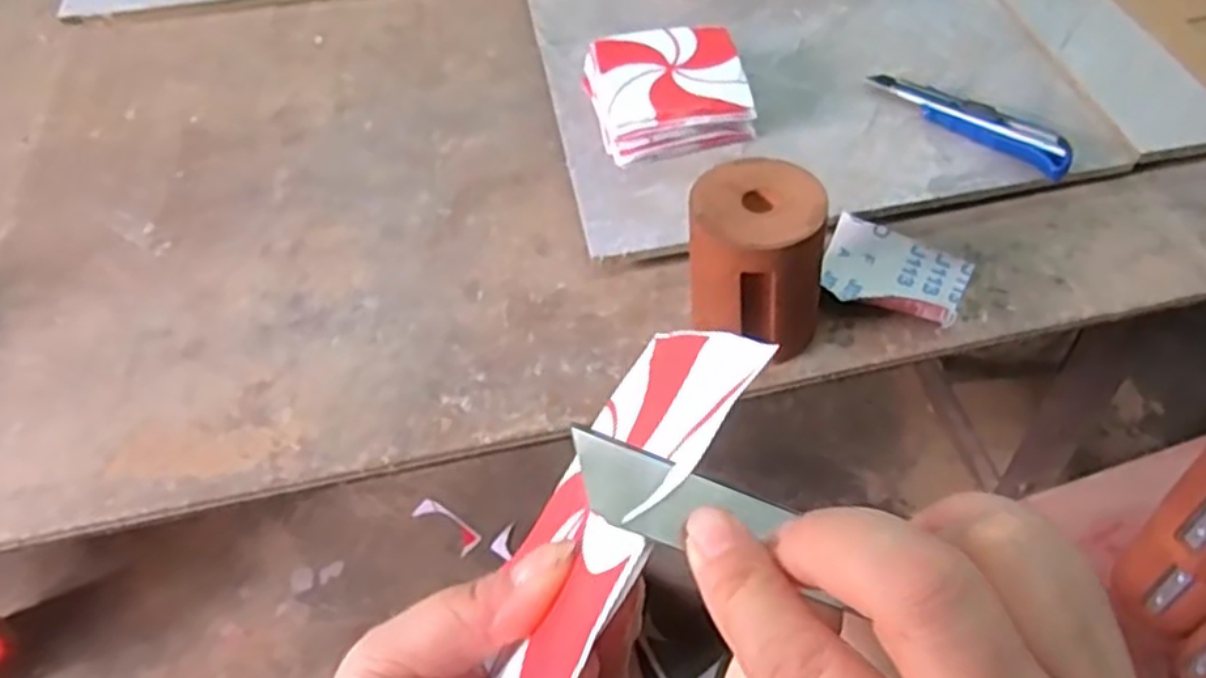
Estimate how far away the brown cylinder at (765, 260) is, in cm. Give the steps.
Edge pixels: (777, 159), (777, 363)
Real size ≈ 12.1 cm
Size in the image = 363 − 159 = 204 px
Focal length ≈ 880 px
Distance = focal length × real size ÷ size in the image = 880 × 12.1 ÷ 204 = 52.2 cm
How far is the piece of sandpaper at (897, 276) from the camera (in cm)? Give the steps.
Edge pixels: (825, 250), (961, 302)
Real size ≈ 9.4 cm
Size in the image = √((961 − 825)² + (302 − 250)²) = 146 px
Distance = focal length × real size ÷ size in the image = 880 × 9.4 ÷ 146 = 56.7 cm
